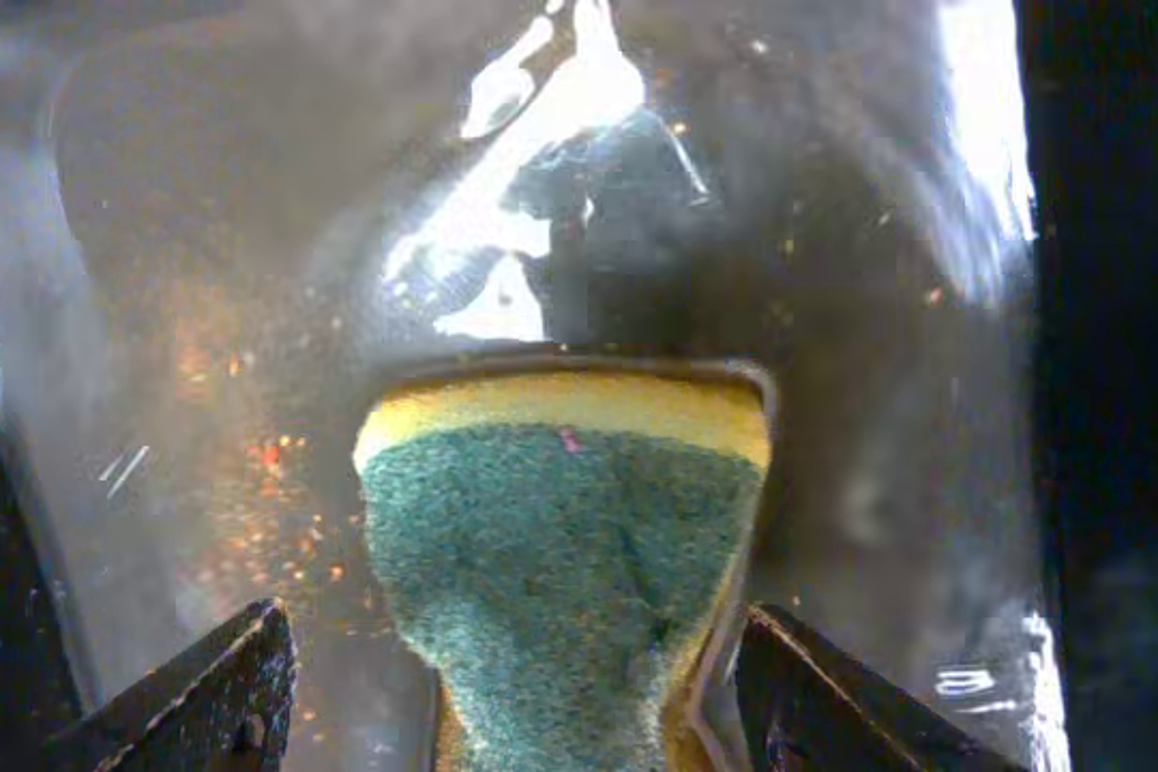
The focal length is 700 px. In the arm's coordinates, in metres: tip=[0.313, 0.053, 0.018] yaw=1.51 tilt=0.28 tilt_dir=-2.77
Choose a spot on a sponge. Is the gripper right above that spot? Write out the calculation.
Sponge: pixel (562, 535)
Going straight down, the gripper lands at: (511, 638)
Offset right in the picture ≈ 0.007 m
Offset up in the picture ≈ 0.016 m
Picture right, in the arm's axes = (cos(yaw), sin(yaw)) = (cos(1.51), sin(1.51)) = (0.061, 0.998)
Picture up, in the arm's axes = (-sin(yaw), cos(yaw)) = (-0.998, 0.061)
Move = offset right × picture right + offset up × picture up = 0.007 × (0.061, 0.998) + 0.016 × (-0.998, 0.061) = (-0.016, 0.008) m
Goal = tip + move = (0.313, 0.053) + (-0.016, 0.008) = (0.297, 0.061) m
Length of the move = √((-0.016)² + 0.008²) = 0.018 m
Lined up (within 0.02 m)? 0.018 < 0.02, so yes
